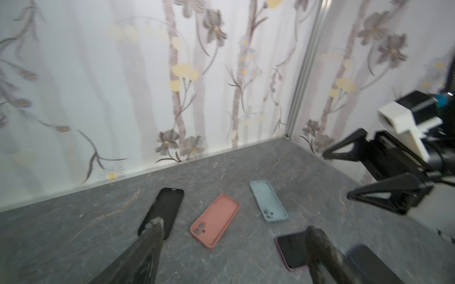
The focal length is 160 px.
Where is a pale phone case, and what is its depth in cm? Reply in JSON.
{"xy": [207, 229], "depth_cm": 41.0}
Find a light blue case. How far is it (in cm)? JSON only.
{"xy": [274, 213], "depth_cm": 47.6}
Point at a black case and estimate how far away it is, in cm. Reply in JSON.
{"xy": [166, 203], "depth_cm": 45.9}
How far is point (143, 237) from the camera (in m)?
0.080
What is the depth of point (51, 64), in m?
0.367
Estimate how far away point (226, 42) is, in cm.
57.3
